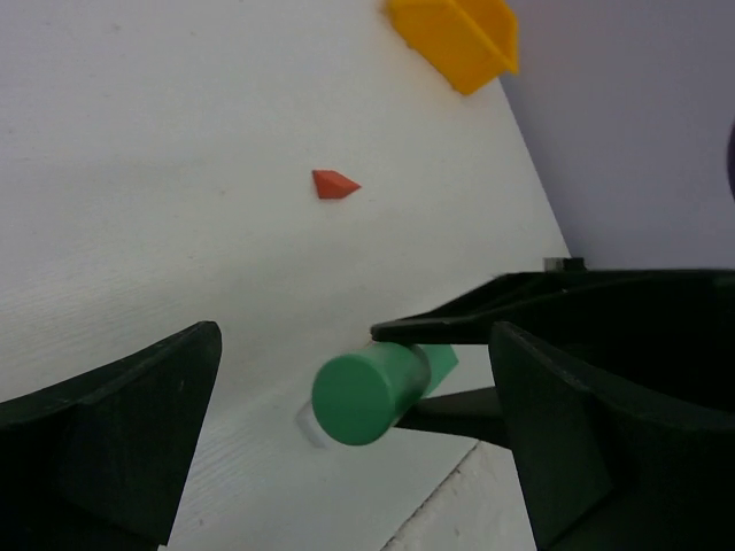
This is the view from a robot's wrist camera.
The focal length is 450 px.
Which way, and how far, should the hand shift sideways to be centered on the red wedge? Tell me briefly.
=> About 2.6 cm to the left.
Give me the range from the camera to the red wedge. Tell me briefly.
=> 40.3 cm, roughly.
